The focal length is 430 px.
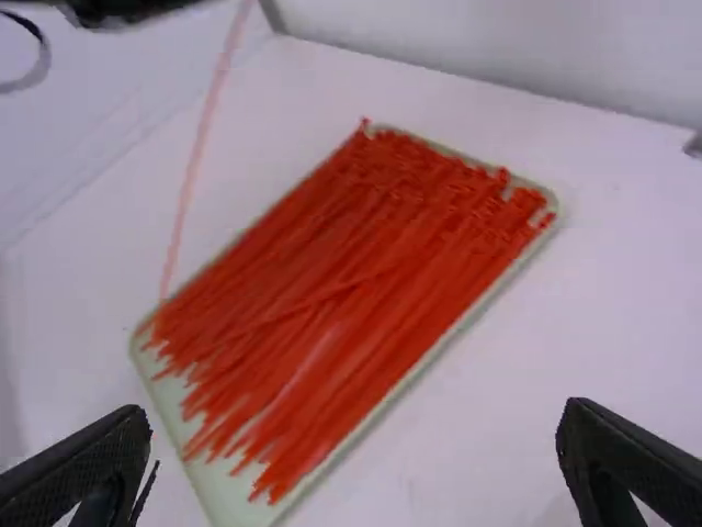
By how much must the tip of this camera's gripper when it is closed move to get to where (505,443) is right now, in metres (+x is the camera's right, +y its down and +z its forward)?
(0.098, 0.078, 0.183)

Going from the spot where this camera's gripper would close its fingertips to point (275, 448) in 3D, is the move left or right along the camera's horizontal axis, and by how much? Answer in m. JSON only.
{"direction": "left", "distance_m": 0.059}

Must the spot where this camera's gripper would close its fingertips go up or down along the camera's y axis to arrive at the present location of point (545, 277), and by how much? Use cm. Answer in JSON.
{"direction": "up", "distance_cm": 2.8}

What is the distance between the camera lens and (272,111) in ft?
2.10

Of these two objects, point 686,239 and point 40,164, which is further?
point 40,164

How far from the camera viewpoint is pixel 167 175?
2.090ft

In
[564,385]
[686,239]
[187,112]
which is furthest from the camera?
[187,112]

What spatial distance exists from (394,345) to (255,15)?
0.70 m

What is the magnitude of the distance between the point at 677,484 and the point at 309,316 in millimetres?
328

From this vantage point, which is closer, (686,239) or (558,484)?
(558,484)

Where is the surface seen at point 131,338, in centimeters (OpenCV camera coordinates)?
(-23.5, 7.4, 45.4)

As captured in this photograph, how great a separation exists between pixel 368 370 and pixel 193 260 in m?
0.27

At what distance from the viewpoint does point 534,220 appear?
1.192 ft

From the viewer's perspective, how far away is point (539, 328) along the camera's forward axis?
31.3 cm

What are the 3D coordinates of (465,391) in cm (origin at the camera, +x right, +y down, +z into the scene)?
(8.0, 8.7, 30.5)

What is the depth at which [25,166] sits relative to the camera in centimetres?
65.8

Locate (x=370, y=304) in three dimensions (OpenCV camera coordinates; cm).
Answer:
(1.5, 3.0, 36.2)

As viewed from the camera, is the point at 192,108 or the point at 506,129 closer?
the point at 506,129

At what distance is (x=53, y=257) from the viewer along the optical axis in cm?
61.6

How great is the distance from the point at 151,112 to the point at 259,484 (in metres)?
0.66

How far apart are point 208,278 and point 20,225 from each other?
17.80 inches

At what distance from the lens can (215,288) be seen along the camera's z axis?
1.470 ft

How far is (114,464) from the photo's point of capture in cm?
8.2

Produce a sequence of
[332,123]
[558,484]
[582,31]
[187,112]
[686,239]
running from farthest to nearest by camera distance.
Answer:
[187,112], [332,123], [582,31], [686,239], [558,484]

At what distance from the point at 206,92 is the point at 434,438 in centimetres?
71.3

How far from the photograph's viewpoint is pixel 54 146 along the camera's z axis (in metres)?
0.67

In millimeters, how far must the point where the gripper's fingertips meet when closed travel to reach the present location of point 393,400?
235
